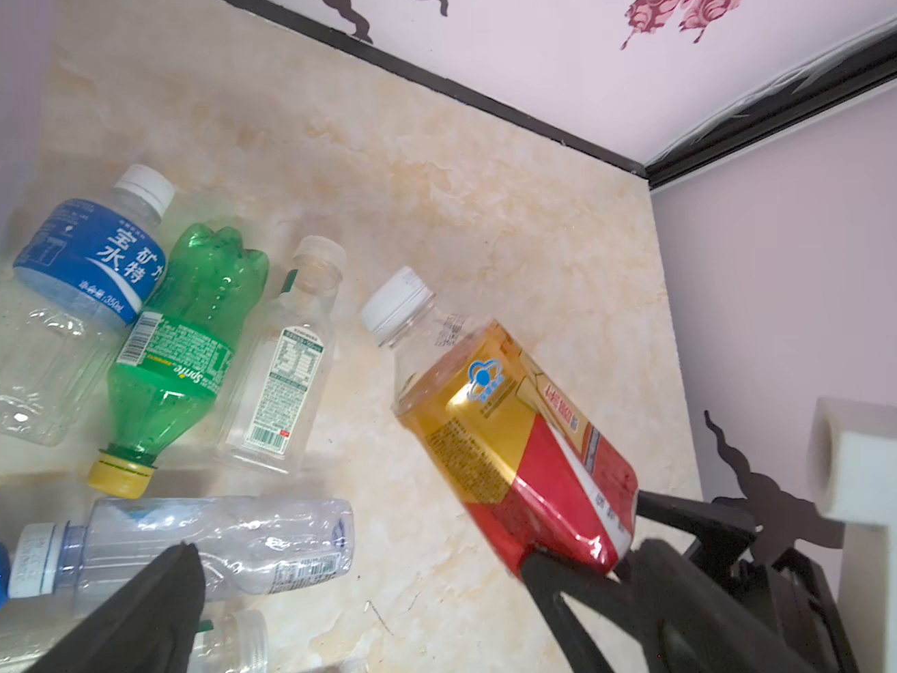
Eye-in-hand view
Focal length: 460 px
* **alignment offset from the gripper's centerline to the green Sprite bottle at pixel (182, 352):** 13.1cm left and 5.2cm down
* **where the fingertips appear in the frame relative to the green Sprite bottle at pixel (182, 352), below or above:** below
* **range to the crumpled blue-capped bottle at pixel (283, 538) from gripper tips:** 22.3cm
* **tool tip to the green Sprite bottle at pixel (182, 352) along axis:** 16.7cm
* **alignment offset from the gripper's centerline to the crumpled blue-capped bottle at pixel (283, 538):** 7.8cm left and 15.9cm down
